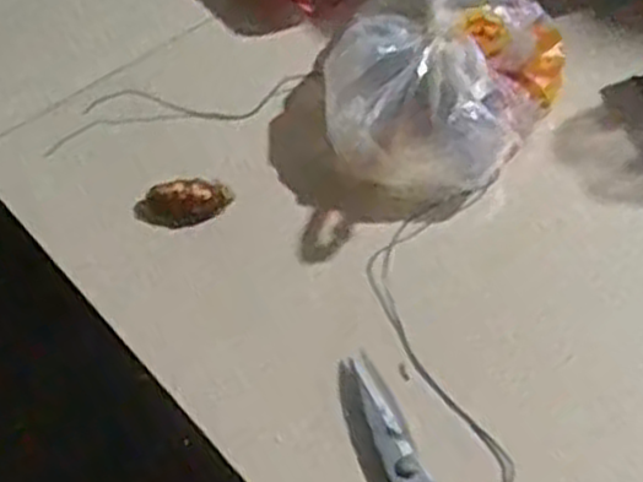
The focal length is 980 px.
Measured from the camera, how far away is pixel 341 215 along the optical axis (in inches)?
26.86

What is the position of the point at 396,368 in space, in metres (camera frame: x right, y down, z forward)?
(0.047, 0.079, 0.608)

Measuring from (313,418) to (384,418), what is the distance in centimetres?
4.3

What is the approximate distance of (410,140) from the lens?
2.220 feet

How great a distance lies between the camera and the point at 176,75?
77.3 cm

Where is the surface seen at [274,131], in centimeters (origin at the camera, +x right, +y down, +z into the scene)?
(-3.6, -8.3, 73.9)

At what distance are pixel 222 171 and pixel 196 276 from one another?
0.293ft

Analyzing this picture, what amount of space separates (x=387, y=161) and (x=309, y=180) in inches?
2.28

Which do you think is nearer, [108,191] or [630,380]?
[630,380]

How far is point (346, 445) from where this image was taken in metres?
0.573

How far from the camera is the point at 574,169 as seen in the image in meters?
0.699

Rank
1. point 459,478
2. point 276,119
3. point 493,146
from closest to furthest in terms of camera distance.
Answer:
1. point 459,478
2. point 493,146
3. point 276,119

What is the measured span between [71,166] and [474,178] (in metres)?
0.300

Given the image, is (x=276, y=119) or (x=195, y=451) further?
(x=276, y=119)

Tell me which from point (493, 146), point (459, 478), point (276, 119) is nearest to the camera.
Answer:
point (459, 478)

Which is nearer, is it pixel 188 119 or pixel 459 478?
pixel 459 478

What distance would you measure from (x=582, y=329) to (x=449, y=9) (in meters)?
0.250

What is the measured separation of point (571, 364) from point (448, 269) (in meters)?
0.102

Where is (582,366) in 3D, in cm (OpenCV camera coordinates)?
(15.9, 7.6, 60.2)

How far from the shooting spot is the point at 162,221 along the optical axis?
692 mm

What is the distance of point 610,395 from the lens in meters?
0.587

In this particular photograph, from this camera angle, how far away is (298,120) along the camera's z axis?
743 mm

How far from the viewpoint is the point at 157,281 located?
0.666m
